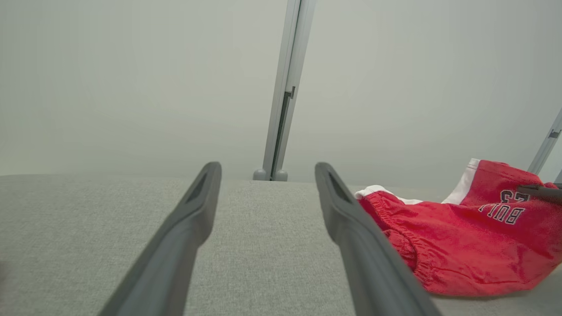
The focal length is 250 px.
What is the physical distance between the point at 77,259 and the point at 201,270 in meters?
0.121

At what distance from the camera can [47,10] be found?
0.488 metres

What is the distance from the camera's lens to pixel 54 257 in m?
0.228

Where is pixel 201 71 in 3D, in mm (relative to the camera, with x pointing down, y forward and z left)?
(-220, 611, 200)

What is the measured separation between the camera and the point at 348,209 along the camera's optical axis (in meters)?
0.080

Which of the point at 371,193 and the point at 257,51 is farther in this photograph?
the point at 257,51

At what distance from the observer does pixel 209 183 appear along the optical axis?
0.089 meters

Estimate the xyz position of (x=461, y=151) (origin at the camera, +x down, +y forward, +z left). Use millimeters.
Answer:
(-25, 898, -661)

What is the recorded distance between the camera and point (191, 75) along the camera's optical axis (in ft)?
2.001

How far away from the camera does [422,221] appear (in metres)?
0.318

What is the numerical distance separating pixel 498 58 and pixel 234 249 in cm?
99.0

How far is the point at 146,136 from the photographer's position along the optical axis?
0.650 meters

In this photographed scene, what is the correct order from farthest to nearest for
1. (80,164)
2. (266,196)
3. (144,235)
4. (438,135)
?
(438,135) > (80,164) > (266,196) > (144,235)

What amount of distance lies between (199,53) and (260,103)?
199mm

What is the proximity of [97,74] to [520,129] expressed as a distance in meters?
1.395

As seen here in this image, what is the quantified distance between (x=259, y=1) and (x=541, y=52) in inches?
37.51

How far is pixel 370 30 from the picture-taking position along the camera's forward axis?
656 millimetres

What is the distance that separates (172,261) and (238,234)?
0.805 ft

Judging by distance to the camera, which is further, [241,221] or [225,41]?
[225,41]

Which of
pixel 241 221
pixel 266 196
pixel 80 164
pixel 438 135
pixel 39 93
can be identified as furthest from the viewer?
pixel 438 135

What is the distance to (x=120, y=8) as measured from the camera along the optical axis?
518 millimetres

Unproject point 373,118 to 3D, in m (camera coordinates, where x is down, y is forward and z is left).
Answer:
(-0.126, 0.772, -0.290)
